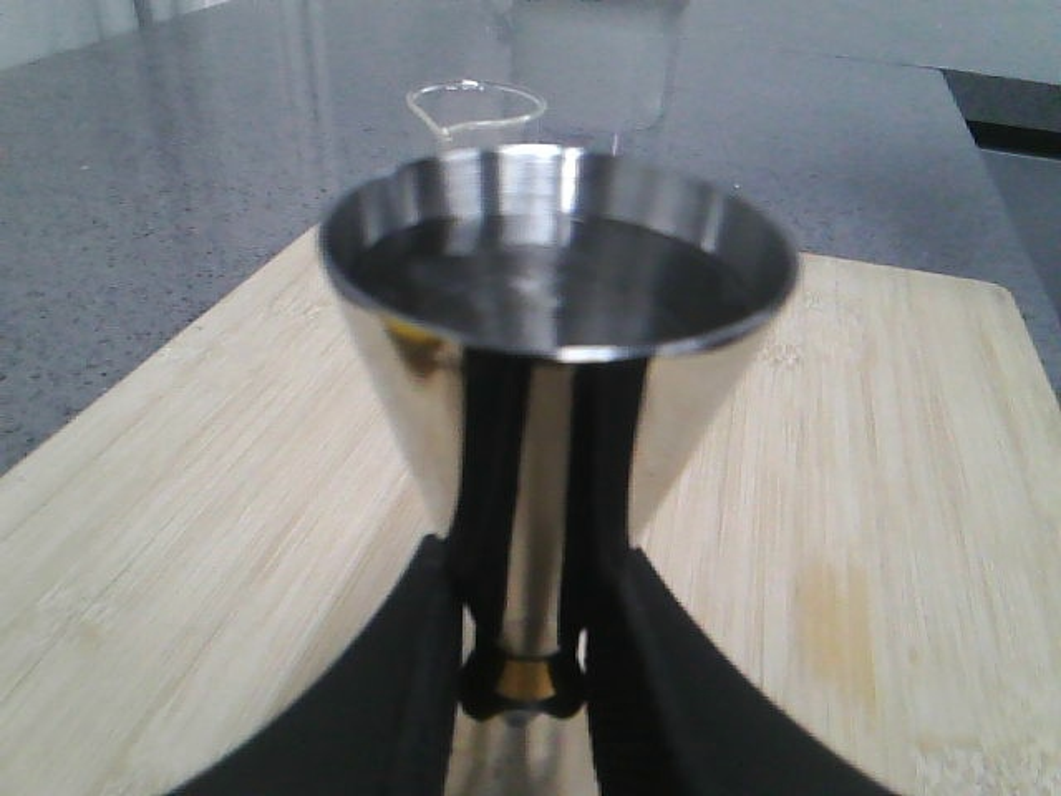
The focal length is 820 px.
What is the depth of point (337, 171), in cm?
43.9
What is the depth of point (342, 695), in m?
0.074
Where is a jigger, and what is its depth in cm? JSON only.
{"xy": [557, 307], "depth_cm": 10.1}
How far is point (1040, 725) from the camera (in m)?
0.169
